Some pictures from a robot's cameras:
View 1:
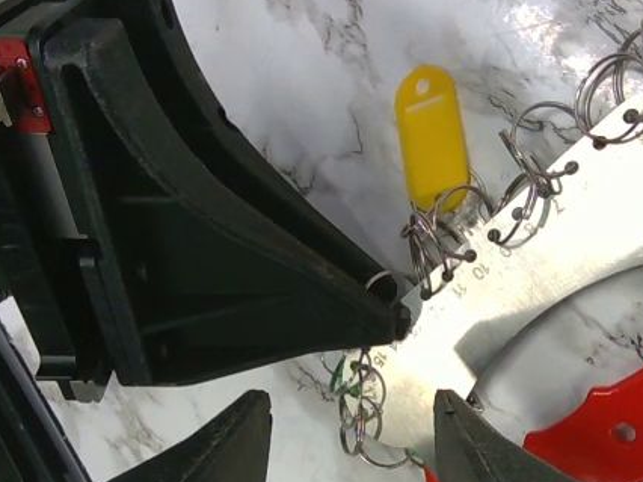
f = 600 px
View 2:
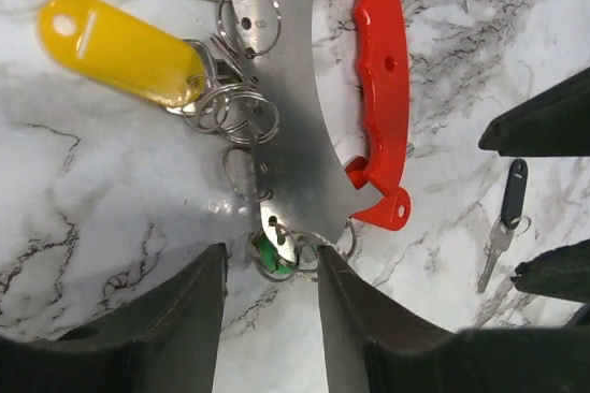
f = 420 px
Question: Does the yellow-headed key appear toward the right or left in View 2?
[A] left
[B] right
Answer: [A]

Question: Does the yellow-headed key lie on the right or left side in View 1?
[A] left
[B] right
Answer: [B]

